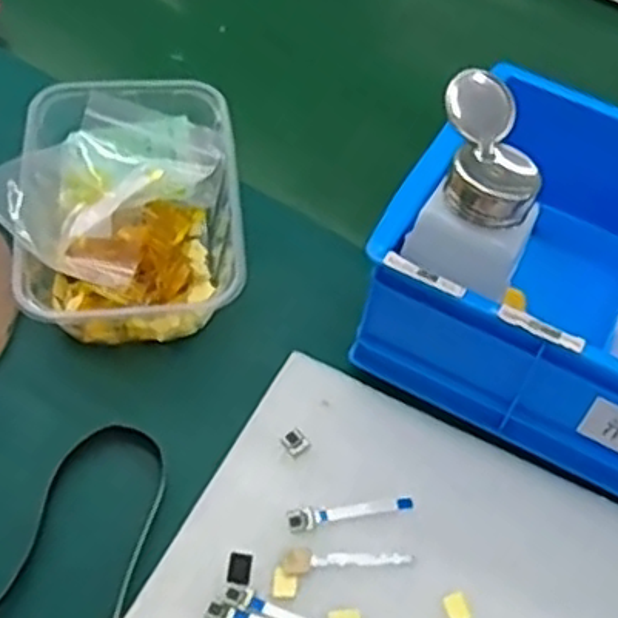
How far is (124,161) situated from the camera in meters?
0.505

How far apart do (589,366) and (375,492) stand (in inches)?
4.66

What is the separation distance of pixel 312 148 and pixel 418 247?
22.0cm

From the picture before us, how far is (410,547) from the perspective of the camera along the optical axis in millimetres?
407

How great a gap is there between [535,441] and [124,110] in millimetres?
304

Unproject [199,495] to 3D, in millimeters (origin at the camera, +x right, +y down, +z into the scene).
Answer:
(-51, 87, 417)

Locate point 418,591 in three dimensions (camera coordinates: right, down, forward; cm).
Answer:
(4.9, 12.6, 39.5)

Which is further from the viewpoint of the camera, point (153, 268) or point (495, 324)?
point (153, 268)

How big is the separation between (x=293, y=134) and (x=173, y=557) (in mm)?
314

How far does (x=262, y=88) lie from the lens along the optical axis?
2.048ft

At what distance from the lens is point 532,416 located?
0.425 metres

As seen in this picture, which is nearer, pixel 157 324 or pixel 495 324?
pixel 495 324

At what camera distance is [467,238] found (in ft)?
1.283

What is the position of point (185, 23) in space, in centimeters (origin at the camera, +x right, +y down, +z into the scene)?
(-9.4, -22.0, 65.8)

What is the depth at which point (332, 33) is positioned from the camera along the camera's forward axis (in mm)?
683

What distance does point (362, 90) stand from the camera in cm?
64.9

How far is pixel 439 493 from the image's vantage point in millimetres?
420

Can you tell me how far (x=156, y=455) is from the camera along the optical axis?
43.1cm

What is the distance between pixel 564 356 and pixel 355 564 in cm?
13.3

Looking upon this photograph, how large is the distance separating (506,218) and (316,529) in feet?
0.548
